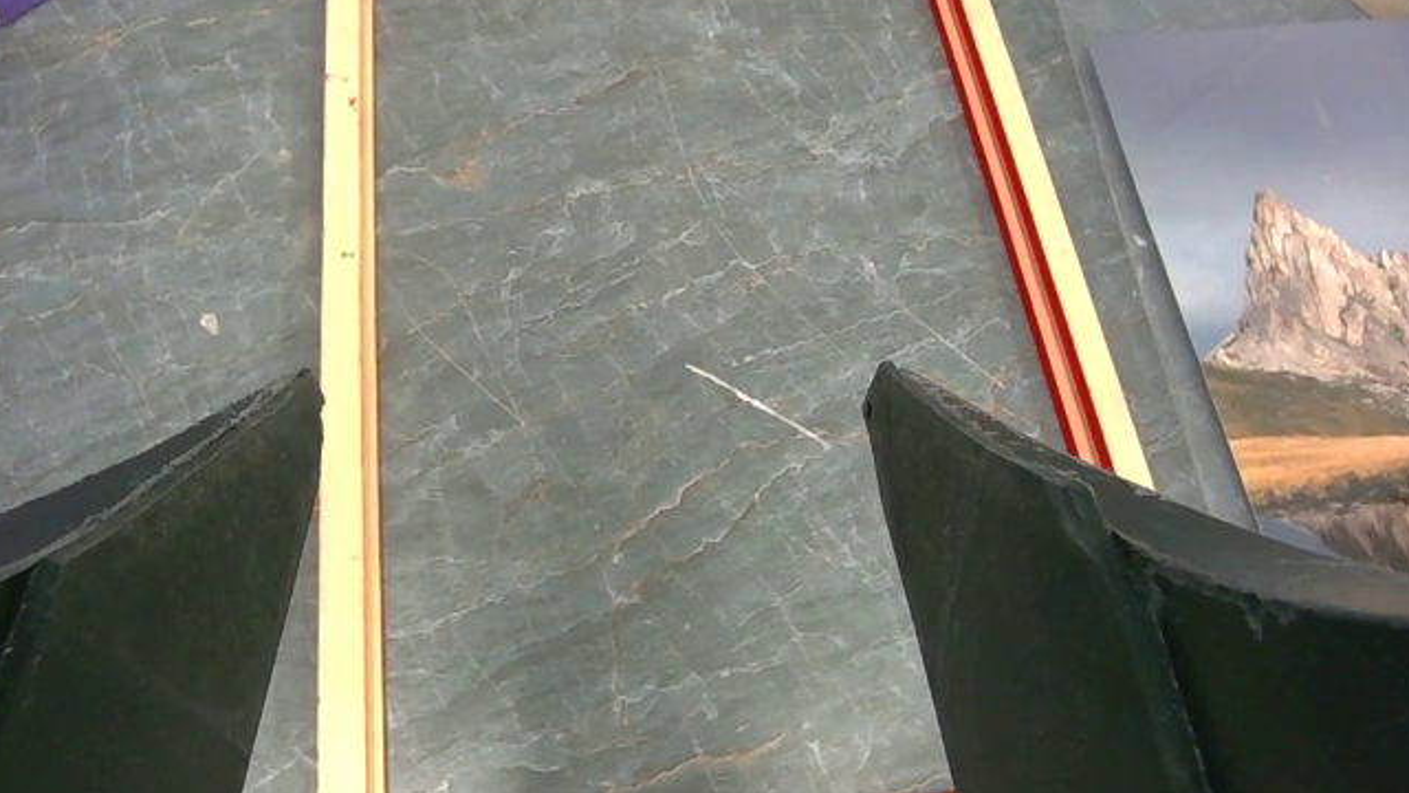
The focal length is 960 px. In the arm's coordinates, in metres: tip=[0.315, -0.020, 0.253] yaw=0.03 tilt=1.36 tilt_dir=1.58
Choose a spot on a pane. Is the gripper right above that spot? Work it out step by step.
Pane: at (681, 183)
Where the gripper would land: (550, 614)
Error right in the image ~ 0.057 m
Error up in the image ~ 0.192 m
Image right, in the arm's axes = (cos(yaw), sin(yaw)) = (cos(0.03), sin(0.03)) = (1.000, 0.030)
Image up, in the arm's axes = (-sin(yaw), cos(yaw)) = (-0.030, 1.000)
Move = error right * image right + error up * image up = 0.057 * (1.000, 0.030) + 0.192 * (-0.030, 1.000) = (0.051, 0.194) m
Goal = tip + move = (0.315, -0.020) + (0.051, 0.194) = (0.366, 0.174) m
Length of the move = sqrt(0.051**2 + 0.194**2) = 0.201 m
Lined up (within 0.02 m)? 0.201 >= 0.02, so no
